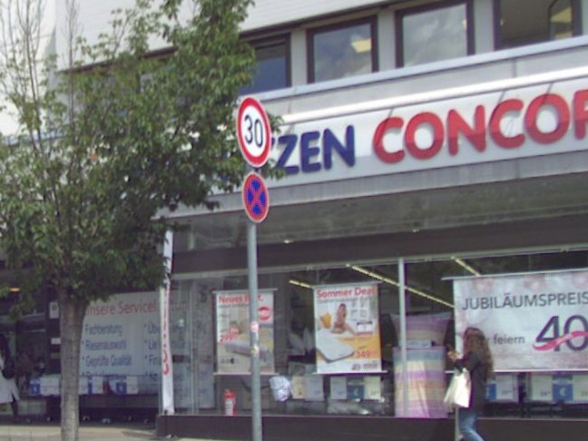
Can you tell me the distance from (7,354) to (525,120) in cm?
904

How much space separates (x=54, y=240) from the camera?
8308 millimetres

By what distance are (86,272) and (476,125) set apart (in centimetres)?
560

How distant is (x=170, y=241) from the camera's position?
880 centimetres

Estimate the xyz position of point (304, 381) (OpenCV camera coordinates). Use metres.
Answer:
(0.17, 2.60, 15.48)

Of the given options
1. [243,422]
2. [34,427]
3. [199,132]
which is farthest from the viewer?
[34,427]

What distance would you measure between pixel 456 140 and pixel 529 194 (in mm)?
1456

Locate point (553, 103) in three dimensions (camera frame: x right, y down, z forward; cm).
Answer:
(290, -127, 1200)

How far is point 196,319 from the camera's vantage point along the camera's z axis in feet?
48.0

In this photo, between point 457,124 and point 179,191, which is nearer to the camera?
point 179,191

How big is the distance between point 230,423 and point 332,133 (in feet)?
18.7

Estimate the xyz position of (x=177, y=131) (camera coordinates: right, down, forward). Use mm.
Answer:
(-1047, -791, 8347)

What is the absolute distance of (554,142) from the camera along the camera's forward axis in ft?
39.2

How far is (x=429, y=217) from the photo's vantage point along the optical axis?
45.3ft

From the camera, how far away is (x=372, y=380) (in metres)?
13.5

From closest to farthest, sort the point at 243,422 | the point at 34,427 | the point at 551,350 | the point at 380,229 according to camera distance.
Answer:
the point at 551,350 < the point at 243,422 < the point at 380,229 < the point at 34,427

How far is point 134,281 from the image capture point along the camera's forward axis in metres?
8.41

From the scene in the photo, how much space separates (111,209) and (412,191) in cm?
456

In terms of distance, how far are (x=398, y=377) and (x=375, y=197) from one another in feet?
7.72

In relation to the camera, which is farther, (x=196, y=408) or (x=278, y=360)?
(x=196, y=408)

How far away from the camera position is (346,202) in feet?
41.3

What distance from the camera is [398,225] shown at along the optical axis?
13.9 metres

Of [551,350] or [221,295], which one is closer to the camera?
[551,350]
